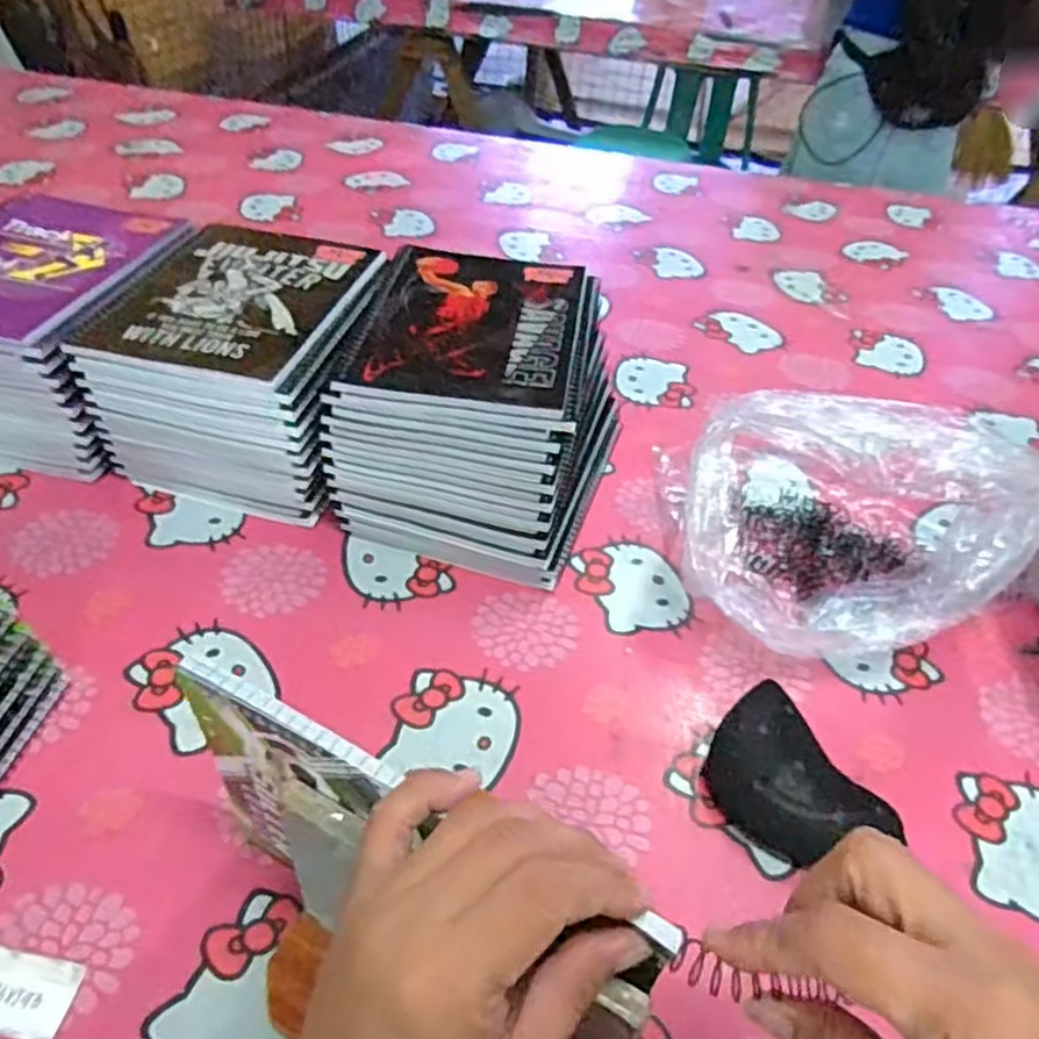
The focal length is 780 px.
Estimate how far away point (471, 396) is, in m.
0.525
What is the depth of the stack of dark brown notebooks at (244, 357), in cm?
59.9
